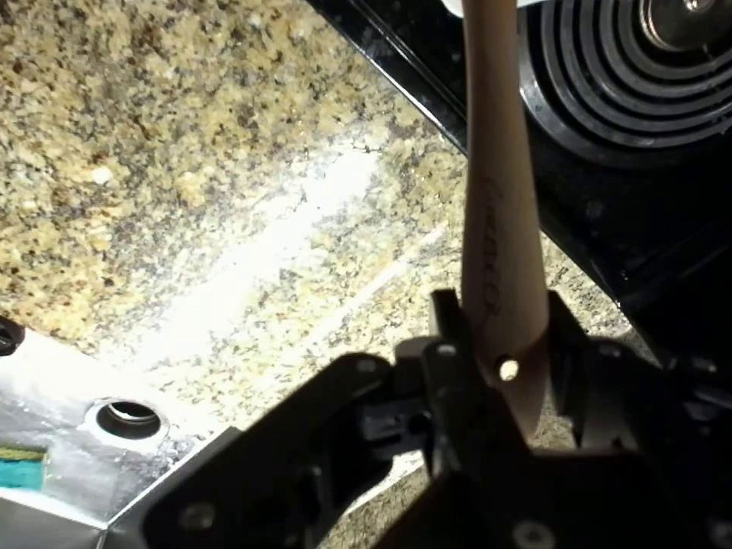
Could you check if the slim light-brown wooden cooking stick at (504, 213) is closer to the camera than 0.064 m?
no
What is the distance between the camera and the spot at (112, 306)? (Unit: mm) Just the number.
519
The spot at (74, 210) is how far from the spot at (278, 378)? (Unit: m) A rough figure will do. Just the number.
0.25
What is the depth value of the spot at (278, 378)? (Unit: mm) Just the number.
586
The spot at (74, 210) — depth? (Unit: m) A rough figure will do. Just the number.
0.46
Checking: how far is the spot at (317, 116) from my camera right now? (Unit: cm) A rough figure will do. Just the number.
42
